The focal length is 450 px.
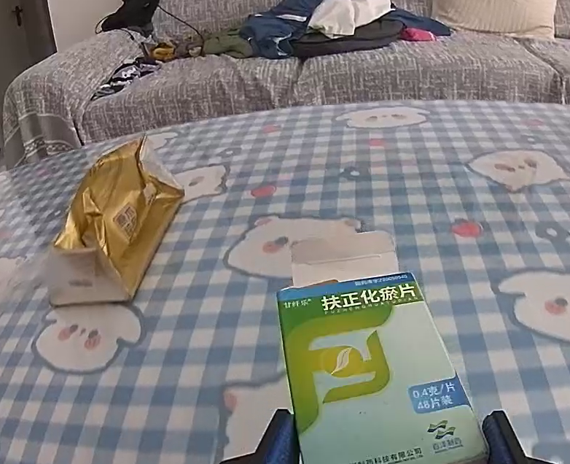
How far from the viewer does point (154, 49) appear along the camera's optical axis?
148.8 centimetres

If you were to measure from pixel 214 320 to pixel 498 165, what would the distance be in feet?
0.998

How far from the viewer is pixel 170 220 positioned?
1.323ft

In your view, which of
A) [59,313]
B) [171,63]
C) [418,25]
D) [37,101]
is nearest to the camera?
[59,313]

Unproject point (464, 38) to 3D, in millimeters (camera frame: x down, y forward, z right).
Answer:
(-606, 1195, 497)

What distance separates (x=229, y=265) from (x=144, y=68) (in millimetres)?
1246

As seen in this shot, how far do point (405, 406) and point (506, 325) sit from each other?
16.1cm

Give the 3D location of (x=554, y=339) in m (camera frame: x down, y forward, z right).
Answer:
(0.059, 0.220, 0.154)

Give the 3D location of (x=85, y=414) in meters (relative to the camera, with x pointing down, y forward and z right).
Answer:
(0.101, 0.239, -0.127)

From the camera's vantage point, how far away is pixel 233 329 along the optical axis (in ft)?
0.905

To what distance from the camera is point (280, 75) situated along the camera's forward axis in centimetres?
107.6

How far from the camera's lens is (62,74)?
3.734 ft

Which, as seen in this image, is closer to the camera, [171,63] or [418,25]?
[418,25]

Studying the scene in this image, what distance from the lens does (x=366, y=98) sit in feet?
3.450

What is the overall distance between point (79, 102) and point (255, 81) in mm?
521

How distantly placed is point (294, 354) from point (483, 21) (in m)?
1.505

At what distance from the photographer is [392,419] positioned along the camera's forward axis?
107 millimetres

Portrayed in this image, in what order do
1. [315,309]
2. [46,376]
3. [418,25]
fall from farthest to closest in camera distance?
[418,25] > [46,376] > [315,309]

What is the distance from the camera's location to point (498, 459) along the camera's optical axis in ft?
0.283

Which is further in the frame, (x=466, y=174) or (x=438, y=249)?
(x=466, y=174)

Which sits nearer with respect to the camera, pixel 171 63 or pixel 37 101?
pixel 37 101

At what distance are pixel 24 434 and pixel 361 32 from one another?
3.998 ft

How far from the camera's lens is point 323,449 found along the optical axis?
10.4cm
